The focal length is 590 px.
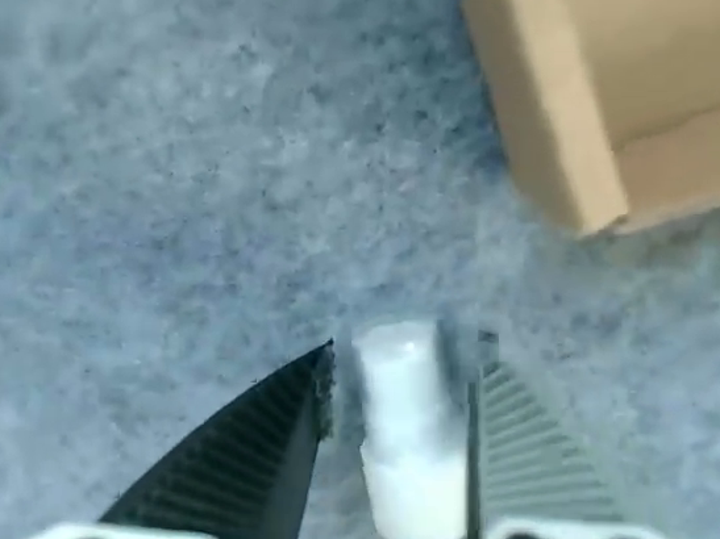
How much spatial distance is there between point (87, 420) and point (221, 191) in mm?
60

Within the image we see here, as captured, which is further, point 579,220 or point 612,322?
point 612,322

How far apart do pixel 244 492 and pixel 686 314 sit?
8.6 cm

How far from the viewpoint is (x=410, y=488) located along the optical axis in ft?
0.366

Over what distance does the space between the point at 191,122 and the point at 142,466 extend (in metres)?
0.075

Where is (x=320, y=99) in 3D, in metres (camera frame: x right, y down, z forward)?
(-0.007, -0.030, 0.104)

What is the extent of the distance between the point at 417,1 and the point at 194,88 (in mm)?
41

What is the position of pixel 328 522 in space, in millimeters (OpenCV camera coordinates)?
(-7, 56, 132)

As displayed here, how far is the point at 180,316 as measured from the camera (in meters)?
0.118

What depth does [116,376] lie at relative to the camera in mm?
123

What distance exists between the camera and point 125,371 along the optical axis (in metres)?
0.123

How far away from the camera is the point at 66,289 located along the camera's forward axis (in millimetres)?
118

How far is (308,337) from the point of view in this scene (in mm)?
118

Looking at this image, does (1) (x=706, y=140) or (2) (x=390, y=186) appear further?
(2) (x=390, y=186)

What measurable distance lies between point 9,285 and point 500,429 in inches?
3.86

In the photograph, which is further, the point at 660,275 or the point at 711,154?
the point at 660,275

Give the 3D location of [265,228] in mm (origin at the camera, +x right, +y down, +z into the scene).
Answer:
(-18, -8, 112)

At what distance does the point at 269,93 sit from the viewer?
4.10 inches

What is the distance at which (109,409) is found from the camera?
0.413 ft

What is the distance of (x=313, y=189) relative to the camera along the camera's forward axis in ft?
0.358
